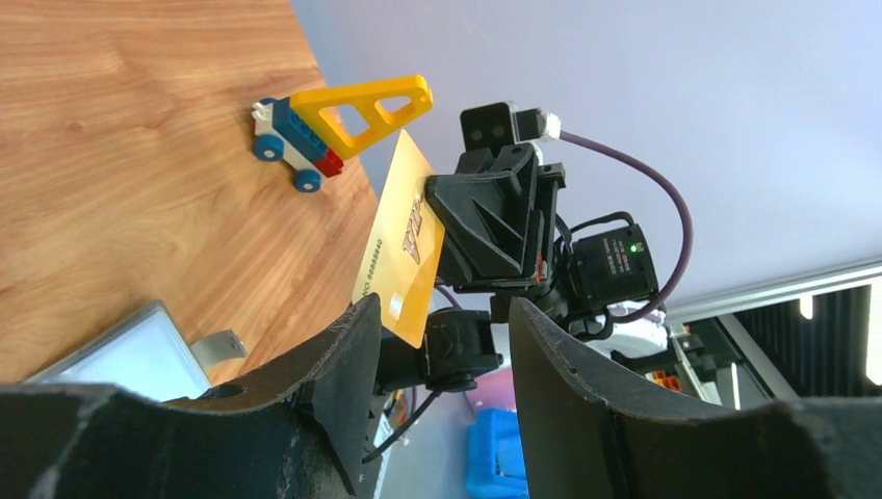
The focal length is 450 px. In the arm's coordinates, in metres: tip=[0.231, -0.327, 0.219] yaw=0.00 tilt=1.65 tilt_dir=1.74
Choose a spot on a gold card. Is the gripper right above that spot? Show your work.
Gold card: pixel (403, 254)
Spot straight below the gripper: (15, 430)
Offset right in the image ≈ 0.007 m
Offset up in the image ≈ 0.044 m
Image right, in the arm's axes = (cos(yaw), sin(yaw)) = (cos(0.00), sin(0.00)) = (1.000, 0.000)
Image up, in the arm's axes = (-sin(yaw), cos(yaw)) = (0.000, 1.000)
Move = offset right · image right + offset up · image up = 0.007 · (1.000, 0.000) + 0.044 · (0.000, 1.000) = (0.007, 0.044) m
Target = tip + move = (0.231, -0.327) + (0.007, 0.044) = (0.238, -0.283) m
Distance to move = √(0.007² + 0.044²) = 0.045 m
Lined up (within 0.02 m)? 0.045 ≥ 0.02, so no
